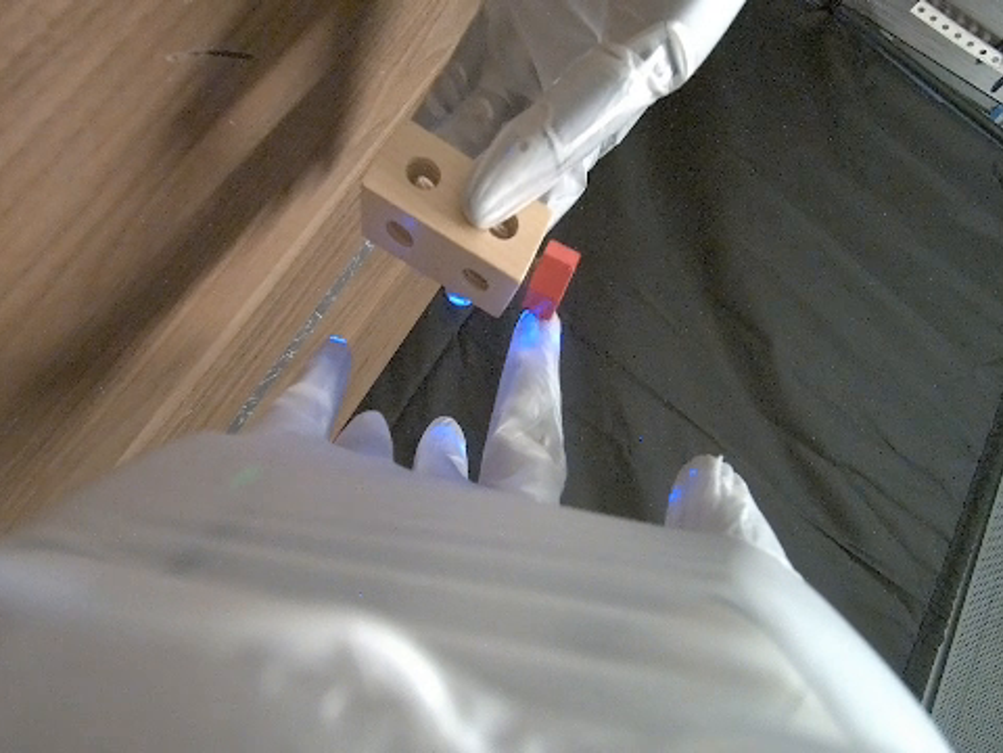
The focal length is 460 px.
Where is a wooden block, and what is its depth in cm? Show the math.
Pixel: (475, 260)
Edges: (371, 169), (527, 267)
Size in pixels = √((527 − 371)² + (267 − 169)²) = 184 px
True size ≈ 5.7 cm
Distance = focal length × true size ÷ size in pixels = 460 × 5.7 ÷ 184 = 14.2 cm
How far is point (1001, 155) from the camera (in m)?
0.84
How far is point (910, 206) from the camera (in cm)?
79.7
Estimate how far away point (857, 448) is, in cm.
68.3
